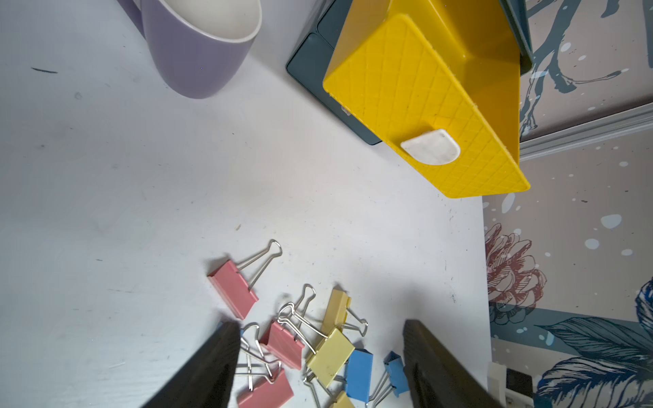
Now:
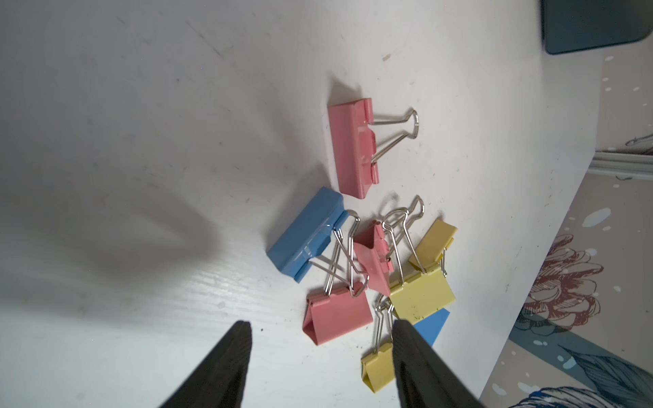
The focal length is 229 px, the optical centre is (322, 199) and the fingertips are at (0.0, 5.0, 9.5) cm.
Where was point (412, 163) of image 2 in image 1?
[289, 268]
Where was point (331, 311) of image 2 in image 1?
[257, 401]
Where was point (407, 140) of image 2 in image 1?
[276, 258]
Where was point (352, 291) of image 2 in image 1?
[270, 378]
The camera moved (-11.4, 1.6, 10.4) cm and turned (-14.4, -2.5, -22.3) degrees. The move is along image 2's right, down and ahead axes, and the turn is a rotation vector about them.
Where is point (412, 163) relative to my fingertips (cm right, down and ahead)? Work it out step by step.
In image 1: (289, 268)
Lens distortion: small
With the camera's turn undone = (289, 268) rotated by (14.4, 2.5, 22.3) degrees = (288, 195)
Parallax in x = 288 - 412 = -124 px
Pixels from centre = 288 - 322 = -34 px
Depth = (focal length * move right - pixels from centre * move ahead) / parallax = (229 * (-11.4) - (-34) * 10.4) / (-124) = (-2610.6 - (-353.6)) / (-124) = -2257 / (-124) = 18.2 cm
Right of the camera ~ 7.1 cm
Down from the camera ~ -2.7 cm
From the fingertips = (right, down, depth) - fingertips = (7.1, -2.7, 18.2) - (0.0, 5.0, 9.5) = (7.1, -7.7, 8.7) cm
Between the fingers? no
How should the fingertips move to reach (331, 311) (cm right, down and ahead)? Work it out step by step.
In image 1: (257, 401)
Lens distortion: small
With the camera's turn undone = (257, 401) rotated by (14.4, 2.5, 22.3) degrees = (226, 285)
Parallax in x = 226 - 331 = -105 px
Pixels from centre = 226 - 322 = -96 px
Depth = (focal length * move right - pixels from centre * move ahead) / parallax = (229 * (-11.4) - (-96) * 10.4) / (-105) = (-2610.6 - (-998.4)) / (-105) = -1612.2 / (-105) = 15.4 cm
Right of the camera ~ 0.6 cm
Down from the camera ~ 7.0 cm
From the fingertips = (right, down, depth) - fingertips = (0.6, 7.0, 15.4) - (0.0, 5.0, 9.5) = (0.6, 2.0, 5.9) cm
Between the fingers? no
